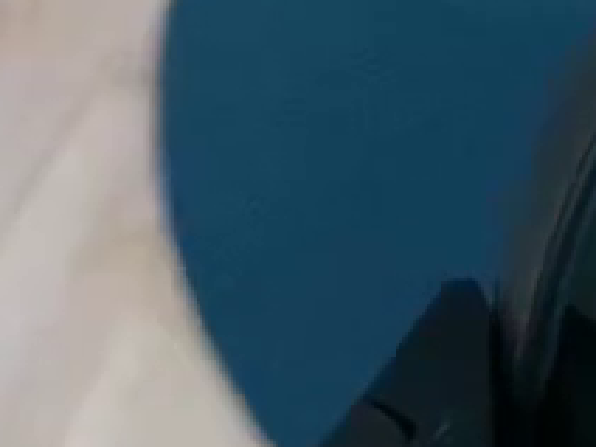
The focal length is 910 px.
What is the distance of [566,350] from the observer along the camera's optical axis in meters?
0.083

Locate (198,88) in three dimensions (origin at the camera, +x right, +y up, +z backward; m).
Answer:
(-0.031, 0.044, -0.301)

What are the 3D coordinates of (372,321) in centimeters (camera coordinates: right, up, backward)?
(2.6, -3.2, -30.4)

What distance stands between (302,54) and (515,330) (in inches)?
8.97

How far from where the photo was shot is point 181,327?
300 millimetres

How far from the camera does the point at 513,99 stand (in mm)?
313

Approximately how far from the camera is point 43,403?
0.295 metres

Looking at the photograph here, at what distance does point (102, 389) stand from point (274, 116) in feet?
0.334

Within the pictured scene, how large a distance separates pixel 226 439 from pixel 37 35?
5.63 inches

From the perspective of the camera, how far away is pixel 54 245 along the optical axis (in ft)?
0.976

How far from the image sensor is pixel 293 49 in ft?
1.002

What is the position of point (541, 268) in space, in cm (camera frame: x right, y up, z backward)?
(2.4, -0.4, -8.6)

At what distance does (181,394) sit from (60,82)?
10.7 centimetres

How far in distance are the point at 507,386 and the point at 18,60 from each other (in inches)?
9.75

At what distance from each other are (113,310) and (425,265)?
102 millimetres

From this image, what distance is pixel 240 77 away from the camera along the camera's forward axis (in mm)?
303

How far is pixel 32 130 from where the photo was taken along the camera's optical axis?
298 millimetres

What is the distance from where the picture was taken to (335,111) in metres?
0.306
